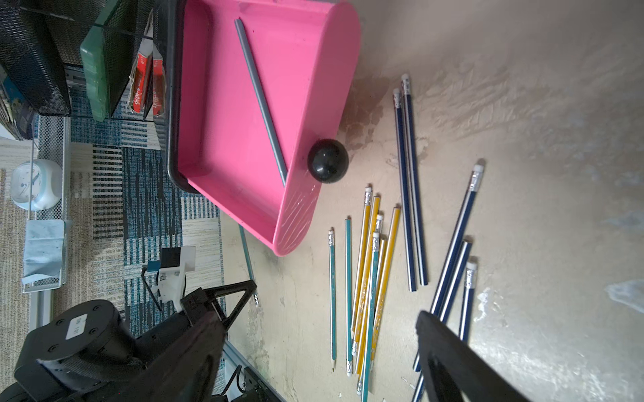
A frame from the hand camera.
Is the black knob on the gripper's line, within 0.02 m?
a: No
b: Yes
a

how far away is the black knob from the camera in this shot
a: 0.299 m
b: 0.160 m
b

